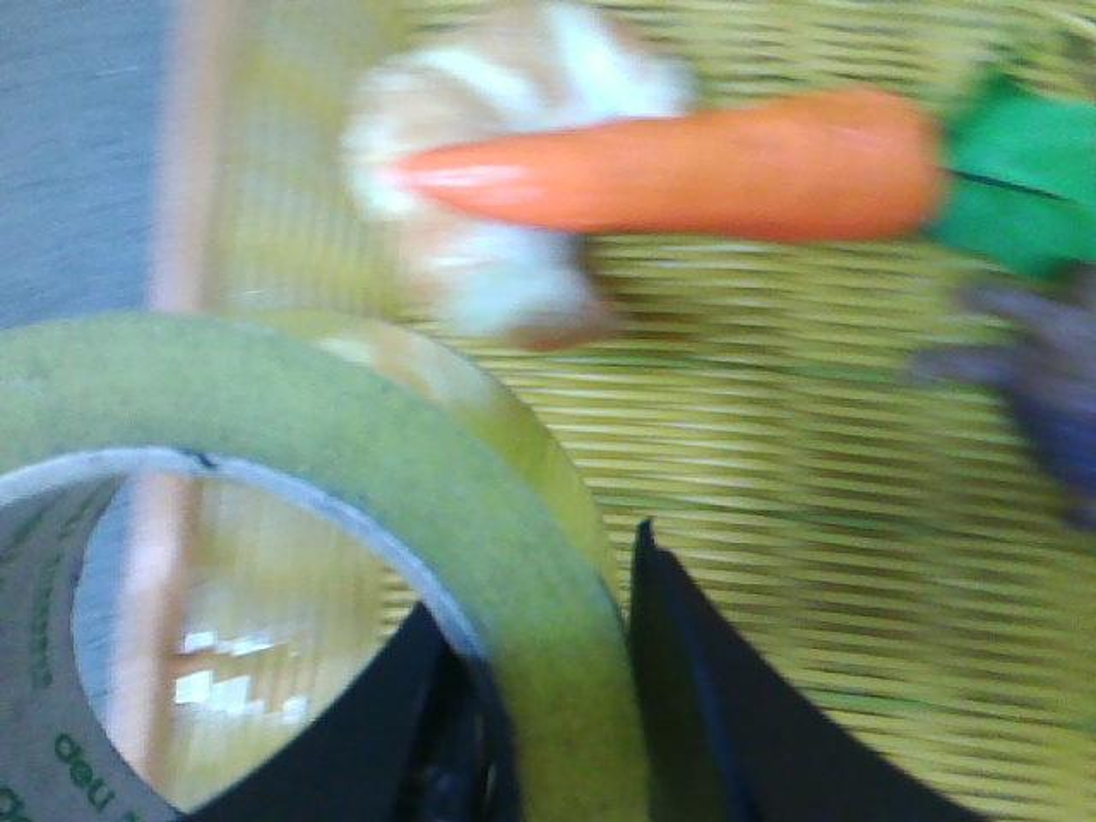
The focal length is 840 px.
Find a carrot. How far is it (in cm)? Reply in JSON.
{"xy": [839, 163], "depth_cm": 21.2}
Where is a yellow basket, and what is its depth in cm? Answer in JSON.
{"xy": [862, 514], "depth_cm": 25.3}
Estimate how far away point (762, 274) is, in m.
0.262
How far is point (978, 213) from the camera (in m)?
0.237
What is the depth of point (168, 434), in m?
0.083
